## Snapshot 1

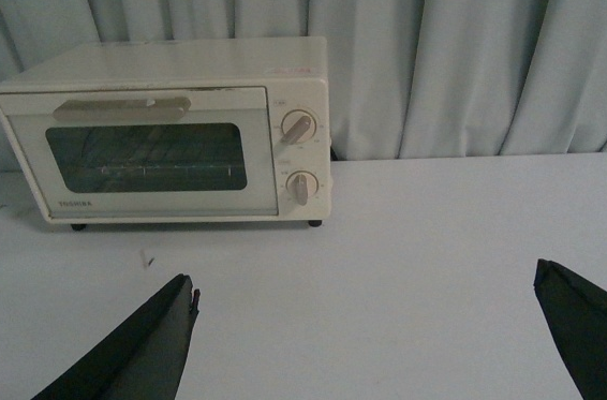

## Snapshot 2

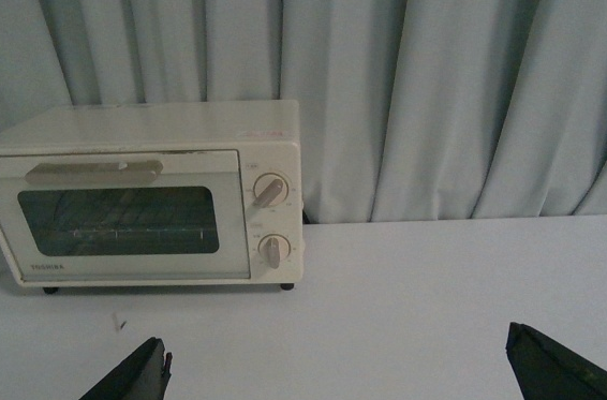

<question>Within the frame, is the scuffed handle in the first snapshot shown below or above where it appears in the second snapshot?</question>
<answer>above</answer>
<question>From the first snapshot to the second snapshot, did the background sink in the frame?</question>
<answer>yes</answer>
